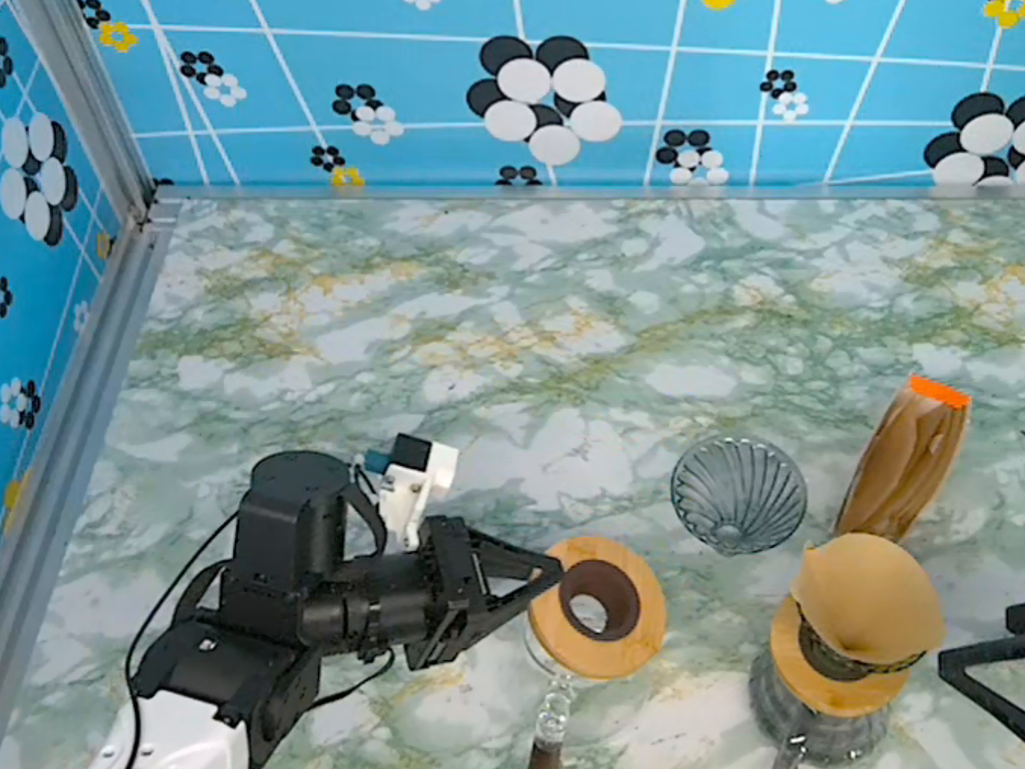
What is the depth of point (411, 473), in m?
0.757
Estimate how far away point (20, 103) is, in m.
1.053
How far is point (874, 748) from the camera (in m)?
0.839
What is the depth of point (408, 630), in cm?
69.4
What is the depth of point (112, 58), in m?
1.130
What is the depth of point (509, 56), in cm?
114.7
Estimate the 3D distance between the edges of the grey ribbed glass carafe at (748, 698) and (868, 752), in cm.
9.4
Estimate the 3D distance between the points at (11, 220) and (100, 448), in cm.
22.8
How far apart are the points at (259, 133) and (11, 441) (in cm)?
39.8
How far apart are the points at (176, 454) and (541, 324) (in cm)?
36.4
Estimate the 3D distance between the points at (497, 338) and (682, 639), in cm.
35.0
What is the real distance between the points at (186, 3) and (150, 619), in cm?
66.2
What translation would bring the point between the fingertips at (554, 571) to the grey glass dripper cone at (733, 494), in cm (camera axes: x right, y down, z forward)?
14.5, -2.0, 18.3
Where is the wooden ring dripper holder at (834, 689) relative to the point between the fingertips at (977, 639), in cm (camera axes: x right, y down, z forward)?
-5.4, 7.7, 13.5
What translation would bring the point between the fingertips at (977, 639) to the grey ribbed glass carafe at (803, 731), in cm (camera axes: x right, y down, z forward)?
-7.5, 11.0, 14.4
